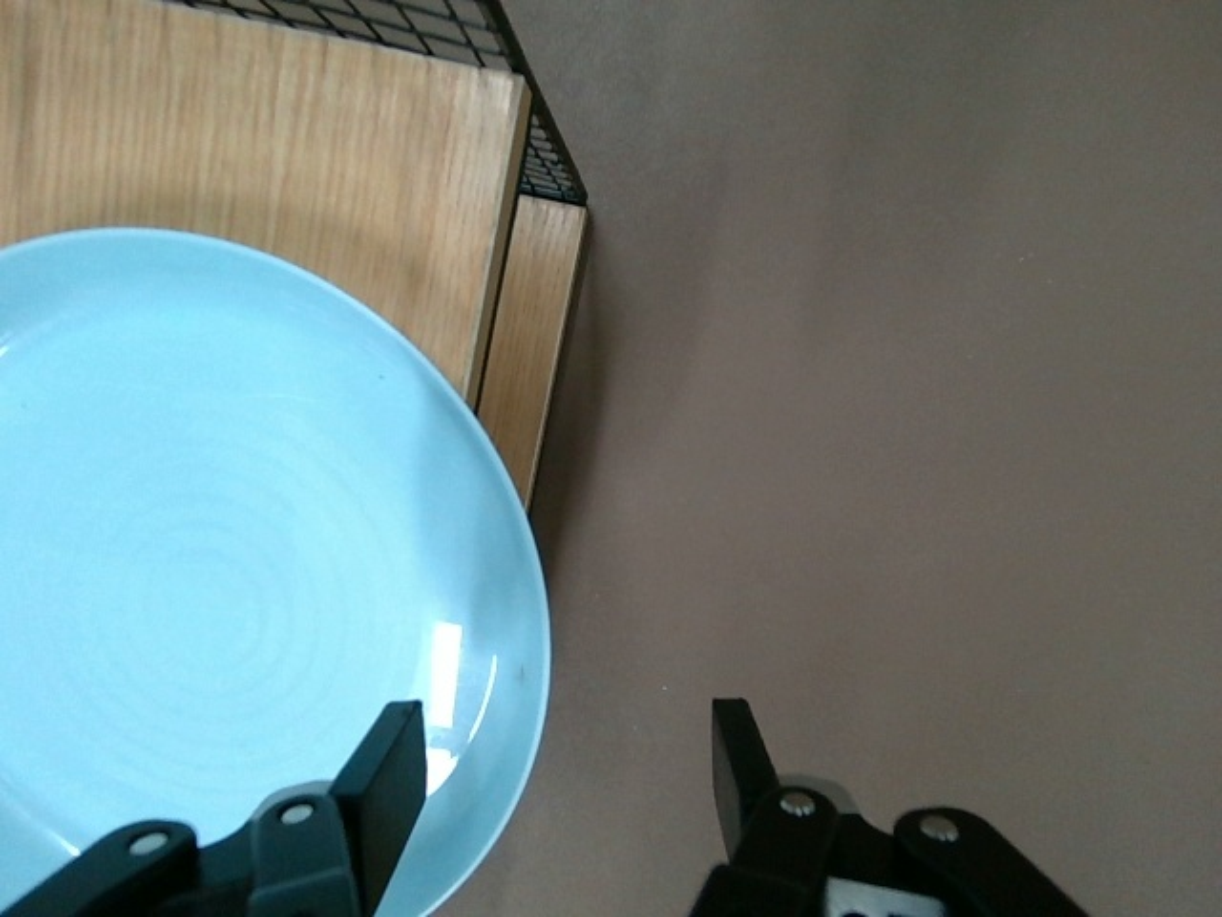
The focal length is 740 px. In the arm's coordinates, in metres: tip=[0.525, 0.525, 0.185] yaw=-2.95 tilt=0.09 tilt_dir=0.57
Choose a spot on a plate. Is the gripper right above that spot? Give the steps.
Plate: at (264, 533)
Going straight down, the gripper lands at: (623, 530)
Gap right in the image ≈ -0.077 m
Gap up in the image ≈ 0.040 m
Image right, in the arm's axes = (cos(yaw), sin(yaw)) = (cos(-2.95), sin(-2.95)) = (-0.982, -0.190)
Image up, in the arm's axes = (-sin(yaw), cos(yaw)) = (0.190, -0.982)
Move = gap right * image right + gap up * image up = -0.077 * (-0.982, -0.190) + 0.040 * (0.190, -0.982) = (0.083, -0.025) m
Goal = tip + move = (0.525, 0.525) + (0.083, -0.025) = (0.608, 0.500) m
Length of the move = sqrt(0.083^2 + (-0.025)^2) = 0.087 m
Lined up (within 0.02 m)? 0.087 >= 0.02, so no
